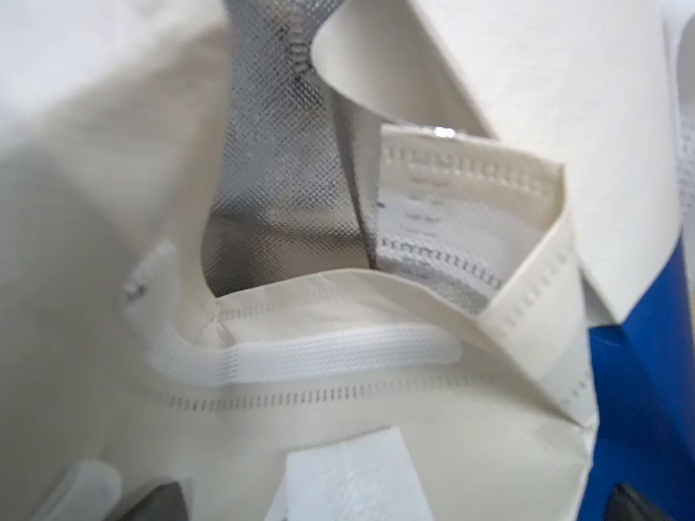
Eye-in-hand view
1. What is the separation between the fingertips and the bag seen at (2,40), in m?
0.099
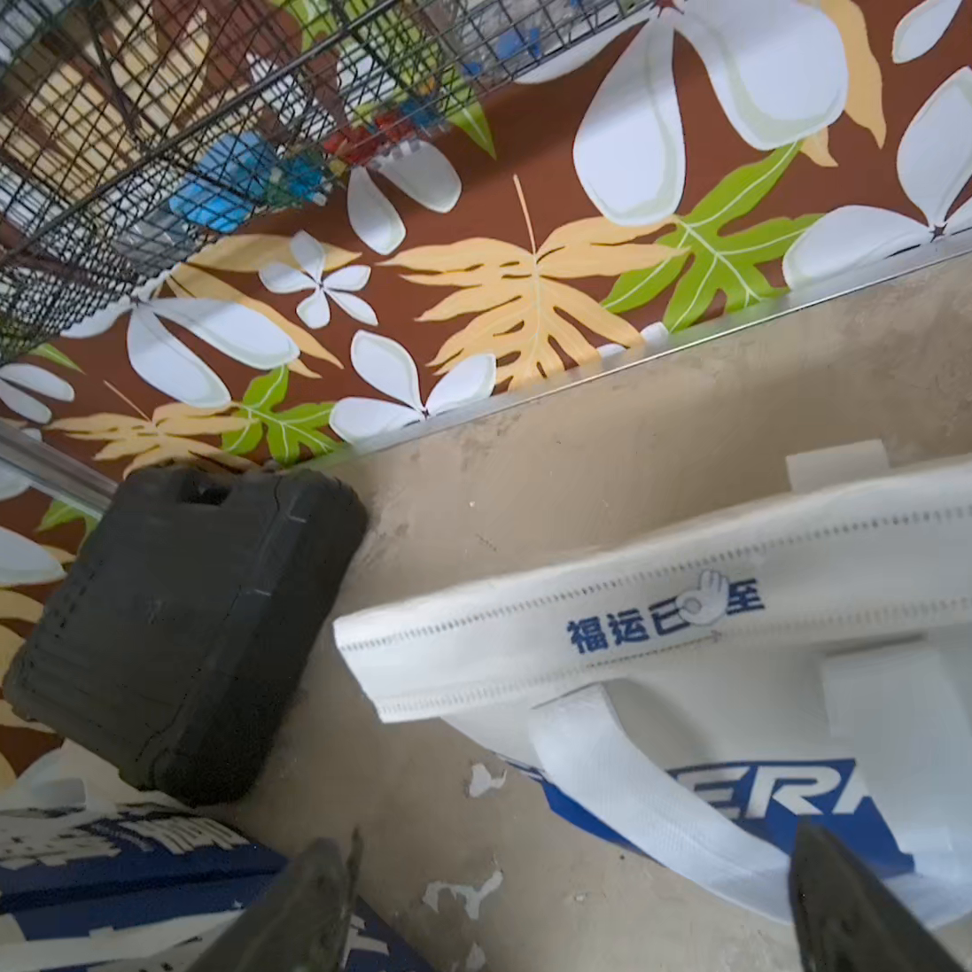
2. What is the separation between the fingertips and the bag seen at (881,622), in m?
0.093
